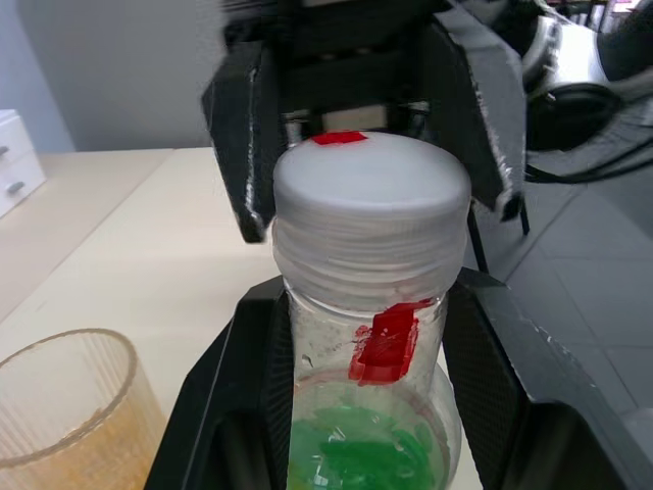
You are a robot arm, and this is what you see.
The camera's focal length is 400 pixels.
[request] From the camera, how far is the surface at (256, 239)? Use cm. Leave out the unit.
[reply] 7.1
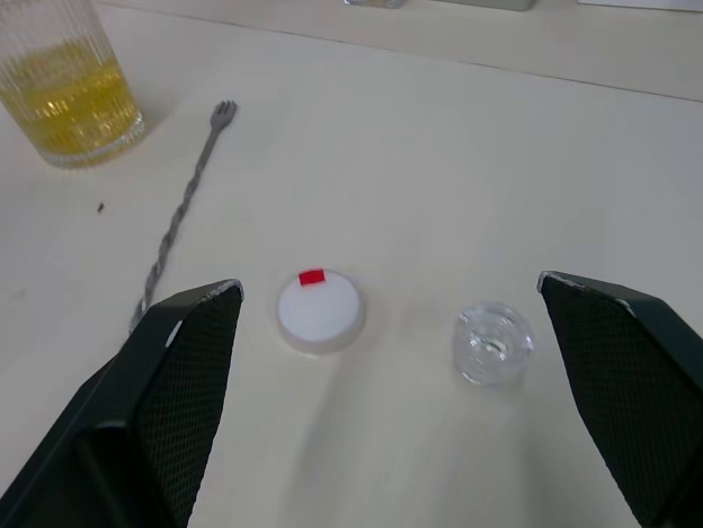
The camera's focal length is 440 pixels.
[request] From the camera, how far is the surface at (364, 363)? Use cm. Leave out the unit.
[reply] 18.6
